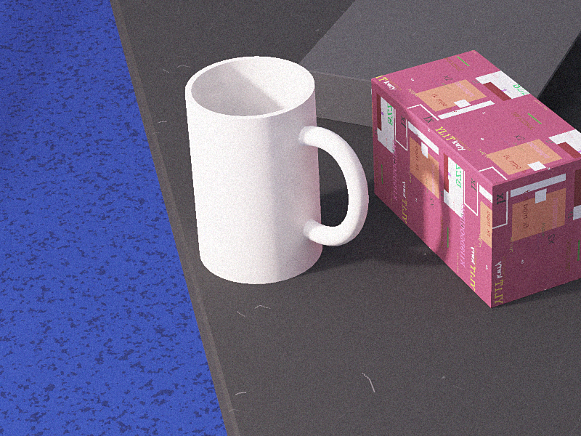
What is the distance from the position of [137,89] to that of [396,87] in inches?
9.59

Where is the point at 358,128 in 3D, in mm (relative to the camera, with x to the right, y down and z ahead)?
(40, -53, 1083)

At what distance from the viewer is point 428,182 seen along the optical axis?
95.1 cm

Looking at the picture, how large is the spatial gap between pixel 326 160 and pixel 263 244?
0.420 ft

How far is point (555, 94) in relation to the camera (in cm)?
107.6

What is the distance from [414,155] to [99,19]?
2.11m

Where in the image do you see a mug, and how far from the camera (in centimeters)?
(263, 170), 91.7 centimeters

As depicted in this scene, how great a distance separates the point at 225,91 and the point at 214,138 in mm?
54

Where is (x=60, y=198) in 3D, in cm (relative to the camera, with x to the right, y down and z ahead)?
(-32.1, -2.8, 255.3)

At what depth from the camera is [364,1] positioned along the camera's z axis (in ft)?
3.79

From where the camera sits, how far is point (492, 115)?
0.94m

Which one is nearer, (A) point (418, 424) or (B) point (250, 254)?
(A) point (418, 424)

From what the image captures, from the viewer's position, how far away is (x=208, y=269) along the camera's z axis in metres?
0.97

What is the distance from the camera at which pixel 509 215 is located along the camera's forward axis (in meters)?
0.90

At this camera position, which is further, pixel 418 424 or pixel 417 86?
pixel 417 86

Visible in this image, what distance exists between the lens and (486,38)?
110.4 cm

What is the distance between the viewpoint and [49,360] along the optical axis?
2236mm

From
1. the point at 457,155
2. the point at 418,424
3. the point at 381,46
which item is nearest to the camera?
the point at 418,424
